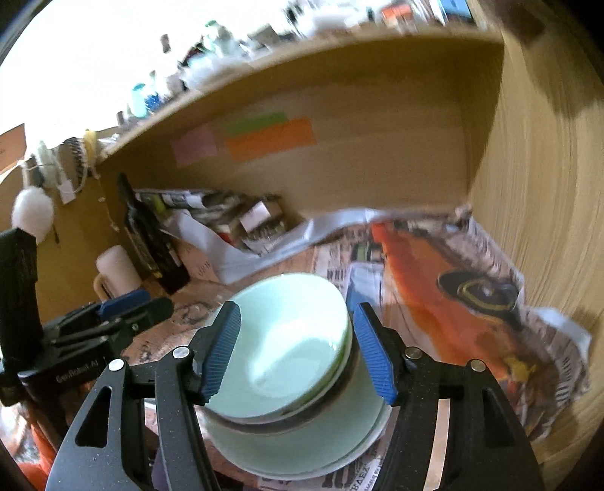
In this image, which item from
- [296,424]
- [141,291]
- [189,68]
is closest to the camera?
[296,424]

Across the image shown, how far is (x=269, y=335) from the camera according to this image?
0.749ft

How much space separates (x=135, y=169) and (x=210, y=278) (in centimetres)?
38.8

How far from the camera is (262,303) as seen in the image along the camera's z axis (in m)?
0.234

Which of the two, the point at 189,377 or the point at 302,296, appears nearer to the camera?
the point at 189,377

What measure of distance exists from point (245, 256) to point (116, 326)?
1.241 feet

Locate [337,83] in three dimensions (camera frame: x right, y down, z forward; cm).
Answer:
(8.0, -32.5, 36.3)

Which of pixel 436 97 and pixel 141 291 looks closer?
pixel 141 291

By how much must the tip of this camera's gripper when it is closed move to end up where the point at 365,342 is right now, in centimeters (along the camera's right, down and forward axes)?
(3.0, 0.5, -3.2)

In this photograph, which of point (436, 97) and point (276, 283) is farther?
point (436, 97)

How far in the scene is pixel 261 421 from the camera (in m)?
0.118

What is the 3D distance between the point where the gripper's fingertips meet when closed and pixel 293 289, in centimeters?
9.2

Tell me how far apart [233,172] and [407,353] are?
55.0 cm

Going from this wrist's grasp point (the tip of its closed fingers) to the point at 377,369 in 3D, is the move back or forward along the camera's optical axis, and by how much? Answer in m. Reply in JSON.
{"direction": "back", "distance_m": 0.051}

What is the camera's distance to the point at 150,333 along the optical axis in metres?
0.344

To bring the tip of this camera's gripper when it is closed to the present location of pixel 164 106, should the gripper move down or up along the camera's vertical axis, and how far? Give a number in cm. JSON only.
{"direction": "up", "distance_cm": 25.2}

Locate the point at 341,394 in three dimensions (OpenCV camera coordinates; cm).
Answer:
(3.1, 9.8, 13.6)

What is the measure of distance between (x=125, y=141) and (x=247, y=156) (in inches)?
11.01

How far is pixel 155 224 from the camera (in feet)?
1.397

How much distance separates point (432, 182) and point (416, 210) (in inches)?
2.85

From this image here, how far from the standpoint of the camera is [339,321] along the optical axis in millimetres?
169

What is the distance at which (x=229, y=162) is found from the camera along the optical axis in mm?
523

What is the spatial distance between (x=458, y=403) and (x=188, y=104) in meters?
0.396

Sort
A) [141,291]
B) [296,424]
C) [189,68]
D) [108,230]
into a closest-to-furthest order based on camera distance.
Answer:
[296,424] → [141,291] → [189,68] → [108,230]

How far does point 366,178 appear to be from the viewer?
45.6 cm

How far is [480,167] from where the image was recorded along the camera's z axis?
0.298 m

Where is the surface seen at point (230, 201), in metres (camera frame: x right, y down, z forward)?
(-0.152, -0.114, 0.515)
